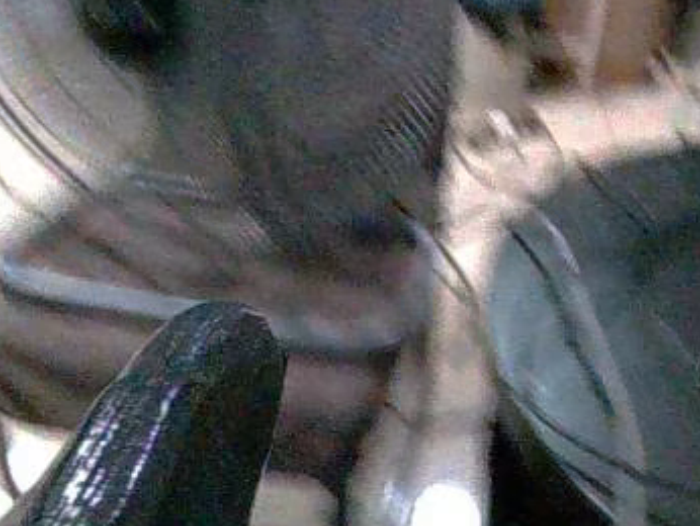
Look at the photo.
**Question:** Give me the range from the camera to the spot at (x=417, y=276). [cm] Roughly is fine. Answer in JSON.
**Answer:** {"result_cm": 73}

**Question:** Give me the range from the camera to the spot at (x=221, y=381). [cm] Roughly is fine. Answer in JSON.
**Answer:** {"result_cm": 8}

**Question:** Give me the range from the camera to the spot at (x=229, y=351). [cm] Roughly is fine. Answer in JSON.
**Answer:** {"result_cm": 9}

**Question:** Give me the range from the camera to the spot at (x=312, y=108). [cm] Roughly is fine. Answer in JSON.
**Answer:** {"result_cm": 65}

